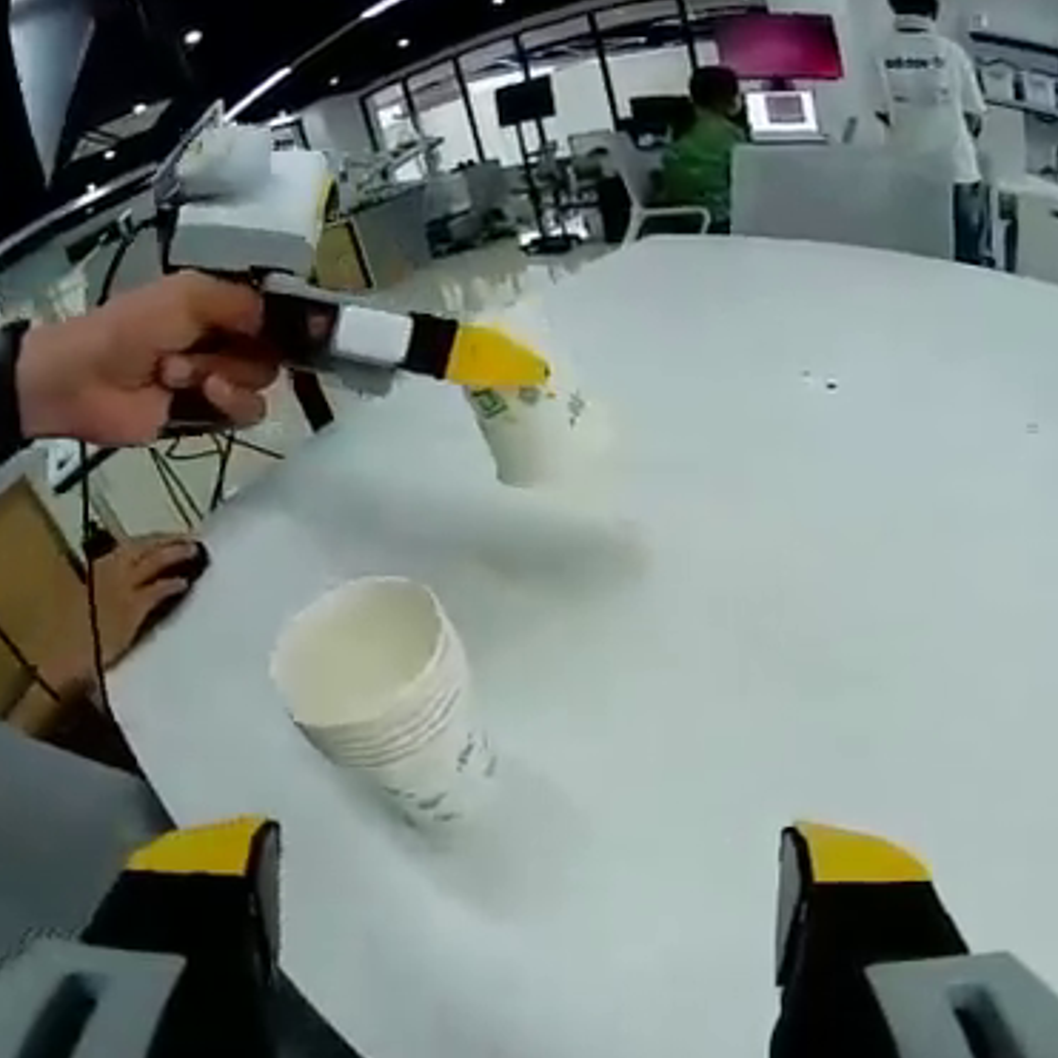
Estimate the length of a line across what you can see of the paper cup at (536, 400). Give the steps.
Physical size ≈ 5.8 cm
Endpoints: (480, 431), (578, 378)
Size in the image = √((578 - 480)² + (431 - 378)²) = 111 px
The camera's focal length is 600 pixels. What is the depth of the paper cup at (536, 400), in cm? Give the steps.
Distance = focal length · physical size / size in the image = 600 · 5.8 / 111 = 31.4 cm
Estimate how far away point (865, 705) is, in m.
0.259
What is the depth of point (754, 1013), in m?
0.164
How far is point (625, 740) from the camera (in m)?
0.283
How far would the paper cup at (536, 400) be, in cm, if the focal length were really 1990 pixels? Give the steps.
Distance = focal length · physical size / size in the image = 1990 · 5.8 / 111 = 104.0 cm
